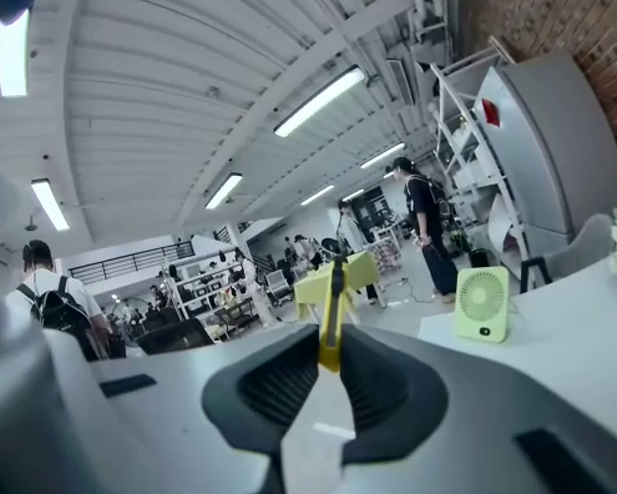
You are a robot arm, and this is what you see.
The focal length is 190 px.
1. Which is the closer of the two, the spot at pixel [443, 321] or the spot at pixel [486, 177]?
spot at pixel [443, 321]
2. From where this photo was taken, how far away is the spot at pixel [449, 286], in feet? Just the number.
5.5
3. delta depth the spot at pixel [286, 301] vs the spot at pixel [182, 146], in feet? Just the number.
9.8
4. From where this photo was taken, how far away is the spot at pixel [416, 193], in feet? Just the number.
5.2
